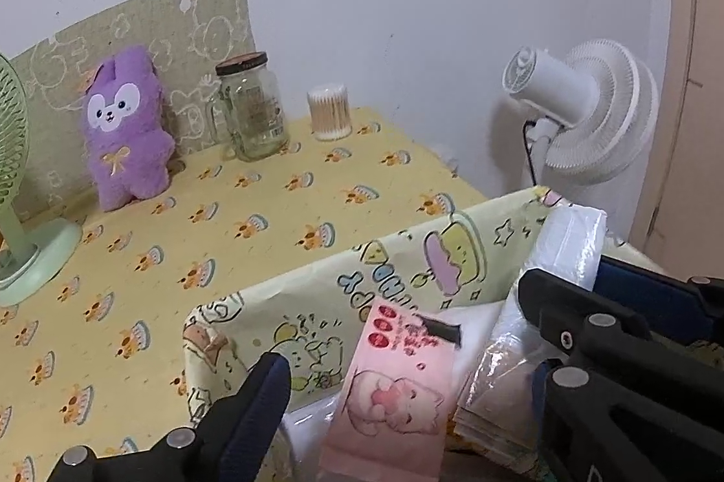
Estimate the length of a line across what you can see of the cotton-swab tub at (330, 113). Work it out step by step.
True size: about 5.8 cm
Opposite edges: (309, 116), (350, 110)
Apparent size = sqrt((350 - 309)^2 + (116 - 110)^2) = 41 px
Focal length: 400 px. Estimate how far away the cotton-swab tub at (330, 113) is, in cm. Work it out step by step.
Depth = focal length * true size / apparent size = 400 * 5.8 / 41 = 56.6 cm
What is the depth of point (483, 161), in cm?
85.0
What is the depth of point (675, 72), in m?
0.845
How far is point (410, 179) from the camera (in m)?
0.429
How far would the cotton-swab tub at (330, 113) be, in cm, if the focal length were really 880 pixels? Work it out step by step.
Depth = focal length * true size / apparent size = 880 * 5.8 / 41 = 124.5 cm
